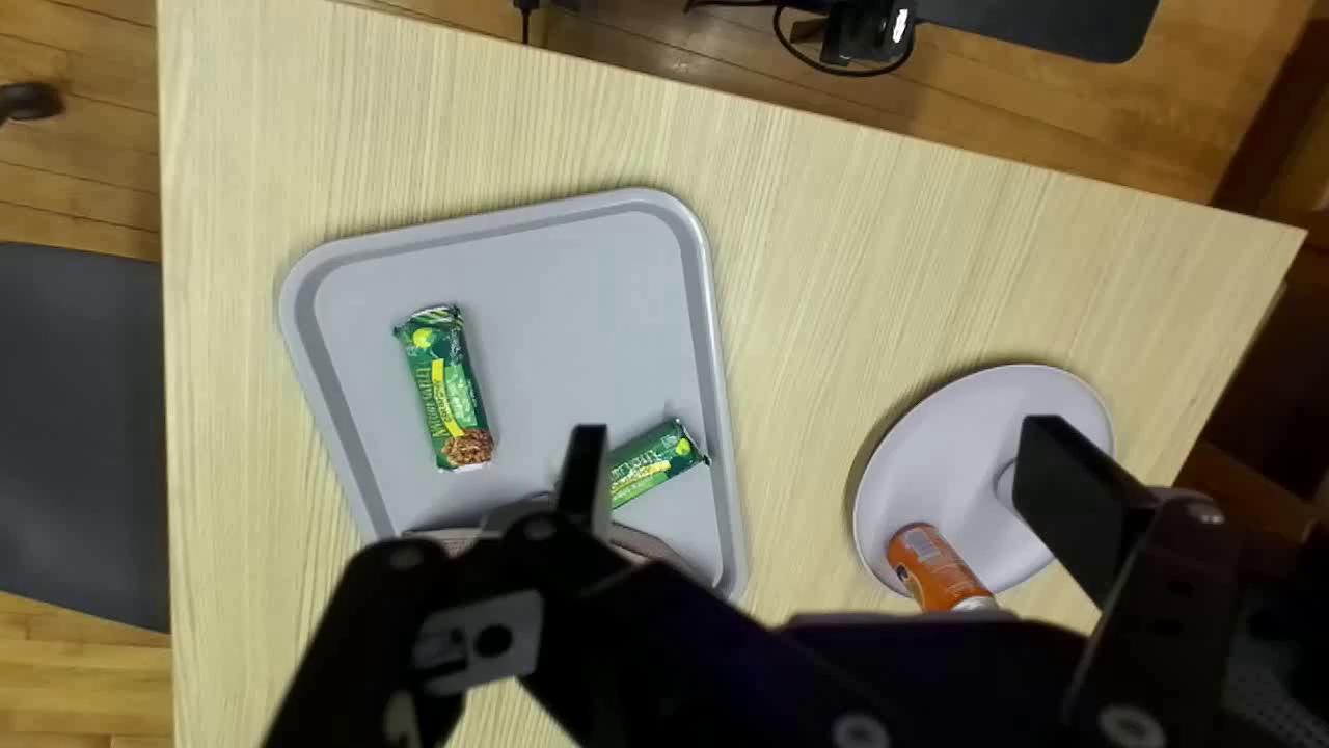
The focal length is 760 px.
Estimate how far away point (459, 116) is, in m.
0.503
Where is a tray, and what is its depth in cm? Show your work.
Position in the image: (574, 276)
Opposite edges: (323, 439), (724, 388)
Apparent size = √((724 - 323)² + (439 - 388)²) = 404 px
Actual size ≈ 30.4 cm
Depth = focal length · actual size / apparent size = 760 · 30.4 / 404 = 57.2 cm
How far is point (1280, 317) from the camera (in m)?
1.479
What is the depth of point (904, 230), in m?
0.601
